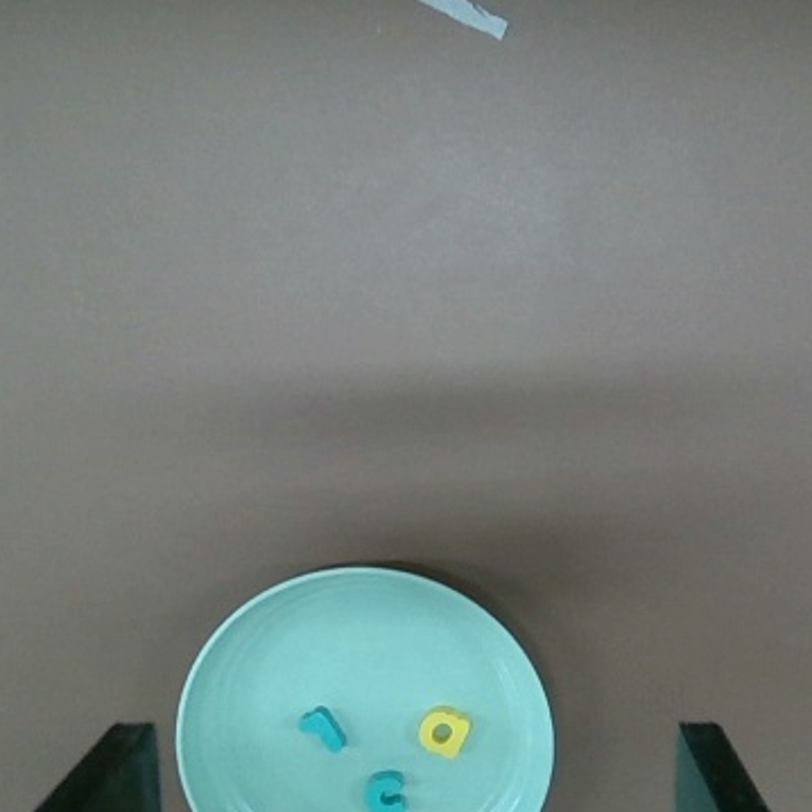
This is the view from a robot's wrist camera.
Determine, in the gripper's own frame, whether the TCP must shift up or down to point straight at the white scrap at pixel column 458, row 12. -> Up.
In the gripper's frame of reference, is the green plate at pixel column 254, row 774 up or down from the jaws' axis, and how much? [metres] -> 0.165 metres down.
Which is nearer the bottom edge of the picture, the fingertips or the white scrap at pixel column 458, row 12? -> The fingertips.
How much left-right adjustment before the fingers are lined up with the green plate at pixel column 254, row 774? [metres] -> 0.111 metres left.
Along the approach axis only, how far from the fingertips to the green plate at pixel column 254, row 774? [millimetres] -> 301 millimetres.
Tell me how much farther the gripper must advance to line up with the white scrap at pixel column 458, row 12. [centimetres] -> 28.8 centimetres.
